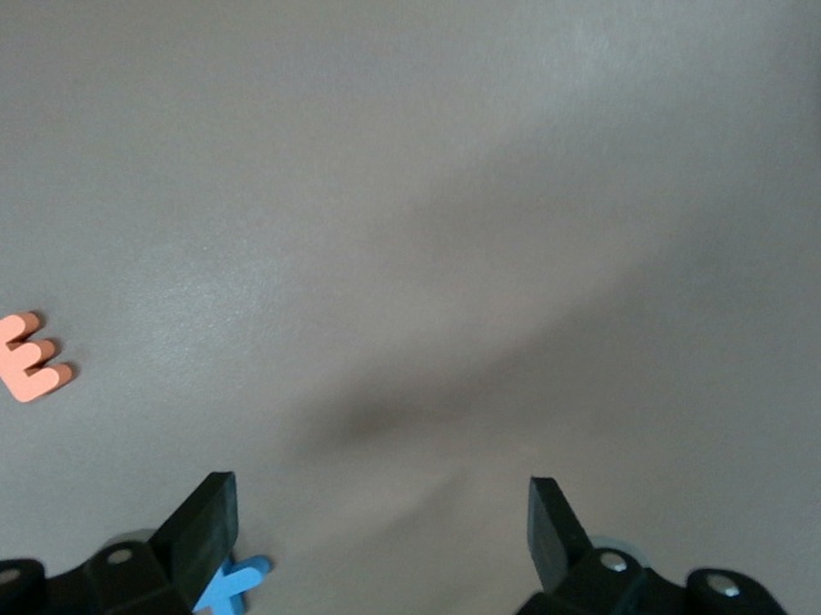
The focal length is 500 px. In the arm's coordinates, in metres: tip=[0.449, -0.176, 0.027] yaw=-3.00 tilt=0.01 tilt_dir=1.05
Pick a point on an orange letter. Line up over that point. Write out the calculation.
Orange letter: pixel (32, 360)
Where the gripper would land: (389, 457)
Gap right in the image ≈ -0.135 m
Gap up in the image ≈ 0.044 m
Image right, in the arm's axes = (cos(yaw), sin(yaw)) = (cos(-3.00), sin(-3.00)) = (-0.990, -0.141)
Image up, in the arm's axes = (-sin(yaw), cos(yaw)) = (0.141, -0.990)
Move = gap right × image right + gap up × image up = -0.135 × (-0.990, -0.141) + 0.044 × (0.141, -0.990) = (0.140, -0.025) m
New position = tip + move = (0.449, -0.176) + (0.140, -0.025) = (0.589, -0.201) m
Length of the move = √(0.140² + (-0.025)²) = 0.142 m
Lined up before the move (within 0.02 m)? 0.142 ≥ 0.02, so no
